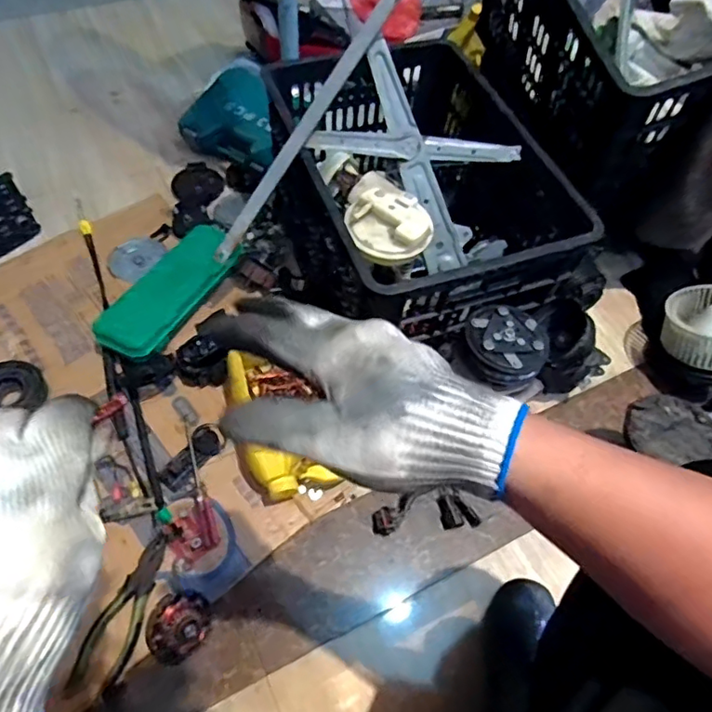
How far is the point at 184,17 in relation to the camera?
59.24 inches

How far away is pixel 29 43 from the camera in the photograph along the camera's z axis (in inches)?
54.57

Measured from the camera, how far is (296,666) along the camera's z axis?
70.5 cm

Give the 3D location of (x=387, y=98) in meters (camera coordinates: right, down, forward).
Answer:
(0.043, -0.354, 0.774)

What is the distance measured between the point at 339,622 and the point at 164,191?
2.810 feet

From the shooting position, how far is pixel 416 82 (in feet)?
3.332

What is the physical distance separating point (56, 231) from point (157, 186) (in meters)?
0.209

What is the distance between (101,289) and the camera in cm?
97.6

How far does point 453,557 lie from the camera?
2.562ft

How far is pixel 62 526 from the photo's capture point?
0.781ft

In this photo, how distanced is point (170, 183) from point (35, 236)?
0.269m

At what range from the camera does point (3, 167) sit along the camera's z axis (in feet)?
3.782

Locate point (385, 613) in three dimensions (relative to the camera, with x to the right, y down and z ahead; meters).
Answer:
(0.039, 0.344, 0.755)

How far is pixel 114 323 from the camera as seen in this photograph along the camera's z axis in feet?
2.839

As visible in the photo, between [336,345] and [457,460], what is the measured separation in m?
0.078

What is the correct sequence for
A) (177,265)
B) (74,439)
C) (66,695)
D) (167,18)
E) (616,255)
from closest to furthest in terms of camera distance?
(74,439) → (66,695) → (177,265) → (616,255) → (167,18)

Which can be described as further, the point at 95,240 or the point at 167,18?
the point at 167,18

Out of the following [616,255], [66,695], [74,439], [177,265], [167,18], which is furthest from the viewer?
[167,18]

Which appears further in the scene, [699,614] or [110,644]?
[110,644]

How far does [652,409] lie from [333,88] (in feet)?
2.046

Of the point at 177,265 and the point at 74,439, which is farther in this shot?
the point at 177,265

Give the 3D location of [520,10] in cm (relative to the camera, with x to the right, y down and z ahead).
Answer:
(26.4, -55.6, 90.8)

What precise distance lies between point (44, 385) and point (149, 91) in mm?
812
